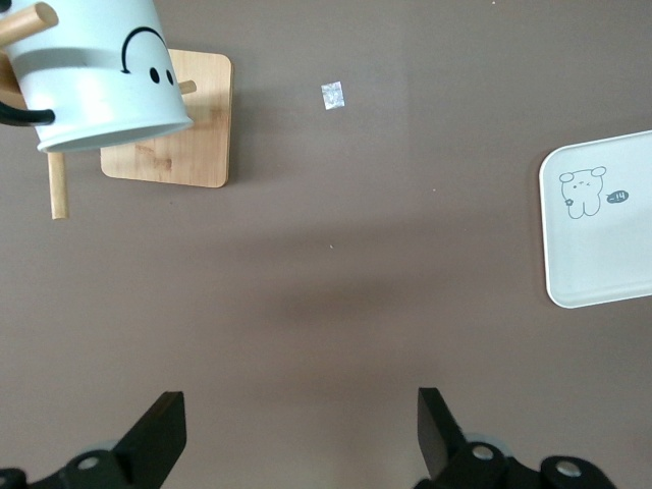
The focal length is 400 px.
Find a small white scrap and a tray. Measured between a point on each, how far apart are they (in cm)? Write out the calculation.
Small white scrap: at (333, 97), depth ≈ 48.8 cm
Tray: at (596, 183), depth ≈ 50.6 cm
Gap in the image plane ≈ 35.5 cm
Depth gap = 50.6 - 48.8 = 1.8 cm
Straight-line distance = √(gap in the image plane² + depth gap²) = √(35.5² + 1.8²) = 35.5 cm
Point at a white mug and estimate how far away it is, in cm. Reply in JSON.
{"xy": [96, 76], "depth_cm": 21.6}
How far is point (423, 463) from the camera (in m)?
0.596
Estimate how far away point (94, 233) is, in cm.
52.8
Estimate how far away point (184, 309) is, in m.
0.549
